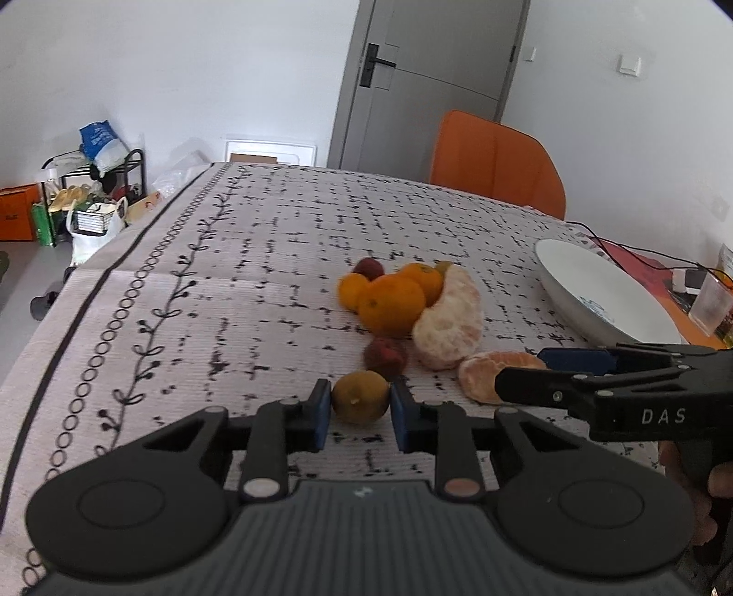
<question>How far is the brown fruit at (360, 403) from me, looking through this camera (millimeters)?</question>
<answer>137 mm</answer>
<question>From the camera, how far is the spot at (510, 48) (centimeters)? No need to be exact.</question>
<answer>138 cm</answer>
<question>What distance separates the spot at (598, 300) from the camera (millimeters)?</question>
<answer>342 mm</answer>
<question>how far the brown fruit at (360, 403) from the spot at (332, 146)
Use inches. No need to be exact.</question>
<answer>67 in</answer>
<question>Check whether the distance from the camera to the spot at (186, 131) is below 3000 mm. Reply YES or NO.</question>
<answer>YES</answer>
